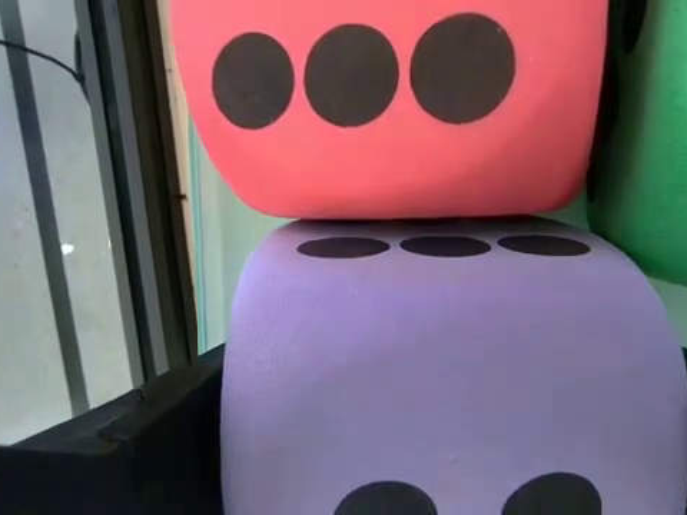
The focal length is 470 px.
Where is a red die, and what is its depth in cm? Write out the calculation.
Pixel: (385, 106)
Endpoints: (189, 109), (596, 109)
Span in the image = 596 - 189 = 407 px
Real span ~ 6.4 cm
Depth = focal length * real span / span in the image = 470 * 6.4 / 407 = 7.4 cm
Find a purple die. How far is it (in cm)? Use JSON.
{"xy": [457, 374], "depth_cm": 6.3}
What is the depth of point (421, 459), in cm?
6.2
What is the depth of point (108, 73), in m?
0.162
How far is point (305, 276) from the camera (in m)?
0.070
